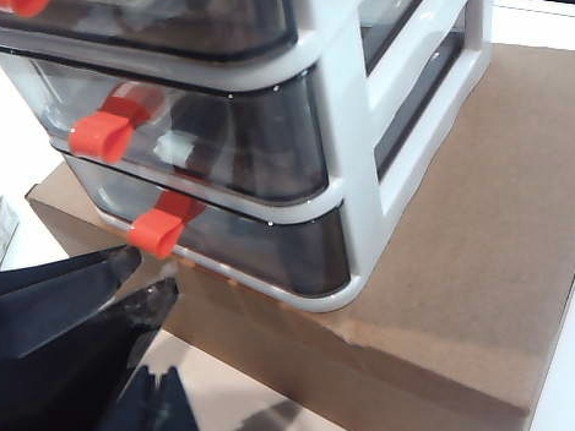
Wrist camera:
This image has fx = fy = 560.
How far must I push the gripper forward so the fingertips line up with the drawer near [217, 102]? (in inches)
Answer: 3.0 inches
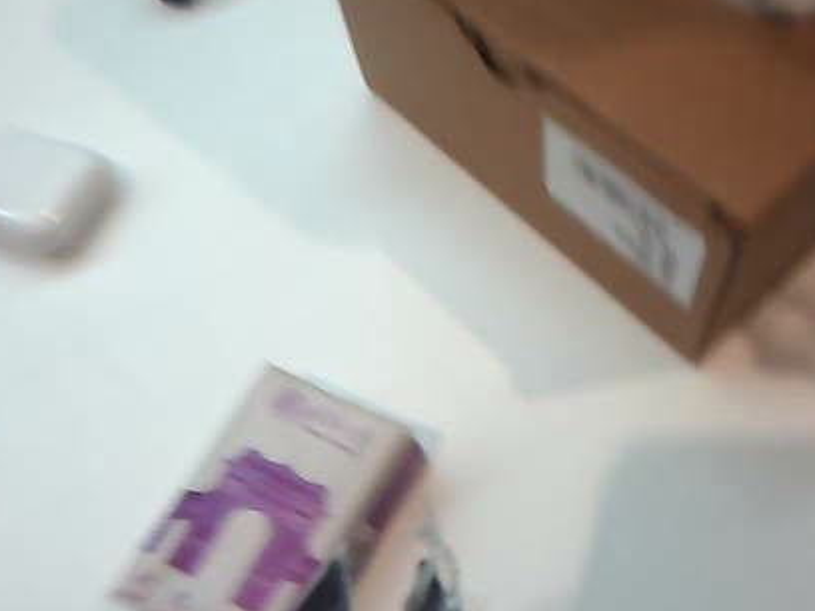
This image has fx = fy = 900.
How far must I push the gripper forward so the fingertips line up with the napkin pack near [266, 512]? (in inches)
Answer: 4.5 inches
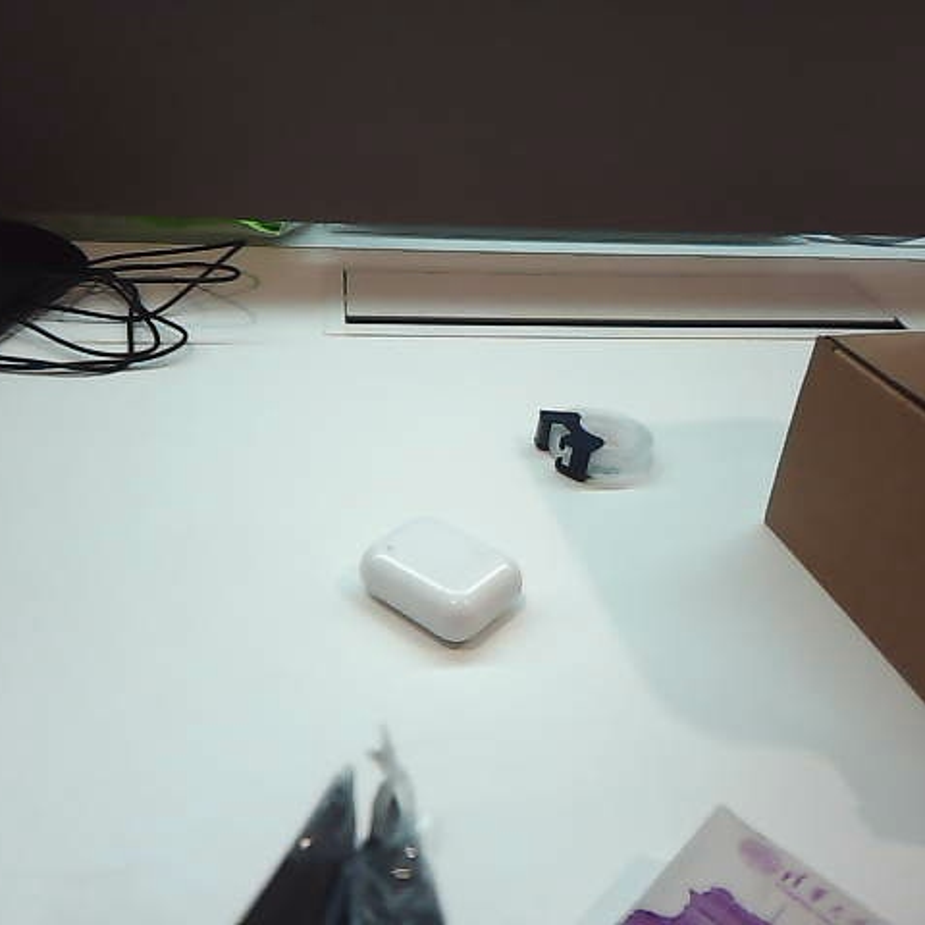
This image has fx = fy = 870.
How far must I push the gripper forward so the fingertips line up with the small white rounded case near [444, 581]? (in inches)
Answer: 7.3 inches
